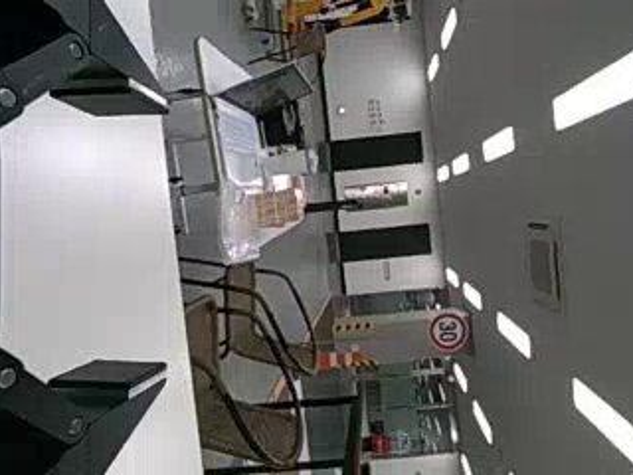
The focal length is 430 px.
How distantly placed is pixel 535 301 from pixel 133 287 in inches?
184.35

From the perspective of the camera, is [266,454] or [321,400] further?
[321,400]

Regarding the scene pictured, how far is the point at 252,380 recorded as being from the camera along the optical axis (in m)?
3.724

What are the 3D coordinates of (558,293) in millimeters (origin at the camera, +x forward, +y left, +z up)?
(3741, -2228, -520)

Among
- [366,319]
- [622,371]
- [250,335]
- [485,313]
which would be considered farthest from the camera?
[366,319]

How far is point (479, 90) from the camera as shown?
18.994 feet

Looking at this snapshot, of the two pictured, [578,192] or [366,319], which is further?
[366,319]

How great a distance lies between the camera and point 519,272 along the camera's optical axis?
4811 millimetres

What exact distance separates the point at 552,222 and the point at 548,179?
40.5 centimetres

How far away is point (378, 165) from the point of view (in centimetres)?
1011.1

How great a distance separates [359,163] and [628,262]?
7896 mm

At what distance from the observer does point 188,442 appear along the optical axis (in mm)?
623

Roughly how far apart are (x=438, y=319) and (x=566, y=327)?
4.669 feet

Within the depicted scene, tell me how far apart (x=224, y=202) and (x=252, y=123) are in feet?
1.487

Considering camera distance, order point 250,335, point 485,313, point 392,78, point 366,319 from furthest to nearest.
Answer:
1. point 392,78
2. point 366,319
3. point 485,313
4. point 250,335

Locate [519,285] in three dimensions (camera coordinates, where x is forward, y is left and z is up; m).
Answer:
(4.857, -2.395, -0.574)

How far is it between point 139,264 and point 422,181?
32.520ft

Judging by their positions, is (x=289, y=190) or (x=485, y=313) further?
(x=485, y=313)

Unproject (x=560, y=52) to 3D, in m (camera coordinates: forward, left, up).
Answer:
(3.279, -1.981, 1.505)

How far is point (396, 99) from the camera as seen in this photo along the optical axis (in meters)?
9.797

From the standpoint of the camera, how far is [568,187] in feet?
11.001

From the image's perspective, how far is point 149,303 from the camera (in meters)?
0.571

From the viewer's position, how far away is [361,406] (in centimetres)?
195.0
